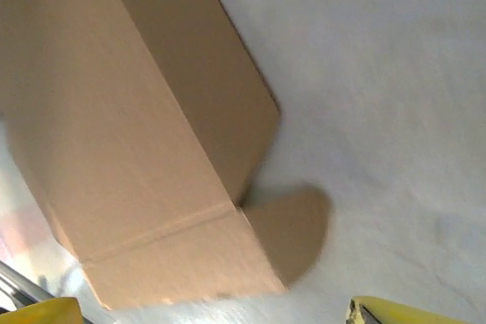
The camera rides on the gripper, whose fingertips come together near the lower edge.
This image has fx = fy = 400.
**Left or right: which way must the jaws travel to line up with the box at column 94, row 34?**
left

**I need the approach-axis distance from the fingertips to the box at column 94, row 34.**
14.0 centimetres

